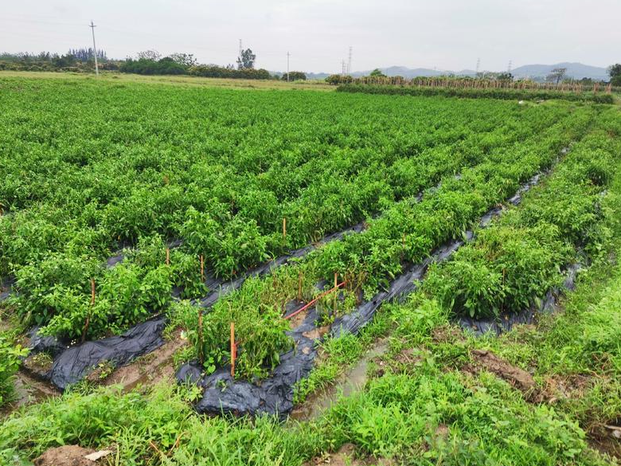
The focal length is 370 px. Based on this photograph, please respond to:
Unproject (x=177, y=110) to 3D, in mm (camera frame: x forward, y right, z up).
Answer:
(27480, -9834, 9103)

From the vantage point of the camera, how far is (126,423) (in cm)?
391

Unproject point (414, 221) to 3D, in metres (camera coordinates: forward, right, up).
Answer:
(8.56, 2.40, 0.28)

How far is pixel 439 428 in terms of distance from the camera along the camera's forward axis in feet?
13.6

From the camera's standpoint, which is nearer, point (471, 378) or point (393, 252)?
point (471, 378)

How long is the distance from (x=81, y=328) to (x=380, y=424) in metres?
4.36

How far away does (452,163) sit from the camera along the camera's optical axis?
49.5ft

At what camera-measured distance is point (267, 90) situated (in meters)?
55.3

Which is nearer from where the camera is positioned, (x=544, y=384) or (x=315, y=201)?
(x=544, y=384)

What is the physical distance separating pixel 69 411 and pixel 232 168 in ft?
31.8

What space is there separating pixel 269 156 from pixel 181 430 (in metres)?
11.9

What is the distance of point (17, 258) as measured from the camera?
6939mm

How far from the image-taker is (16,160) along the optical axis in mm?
12598

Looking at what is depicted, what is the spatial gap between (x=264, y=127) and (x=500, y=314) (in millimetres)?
18371

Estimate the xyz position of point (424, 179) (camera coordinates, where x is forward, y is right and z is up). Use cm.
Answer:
(1300, 402, 188)

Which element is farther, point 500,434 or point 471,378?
point 471,378

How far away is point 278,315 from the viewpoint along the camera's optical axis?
529cm

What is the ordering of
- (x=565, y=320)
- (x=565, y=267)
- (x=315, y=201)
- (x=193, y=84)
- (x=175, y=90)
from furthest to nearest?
(x=193, y=84) → (x=175, y=90) → (x=315, y=201) → (x=565, y=267) → (x=565, y=320)

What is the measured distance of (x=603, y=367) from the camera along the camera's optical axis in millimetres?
5048

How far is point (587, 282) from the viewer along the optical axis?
7.44 meters

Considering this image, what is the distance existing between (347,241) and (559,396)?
420 cm

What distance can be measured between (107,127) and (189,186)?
38.5 ft

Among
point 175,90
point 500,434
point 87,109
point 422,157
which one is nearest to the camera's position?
point 500,434
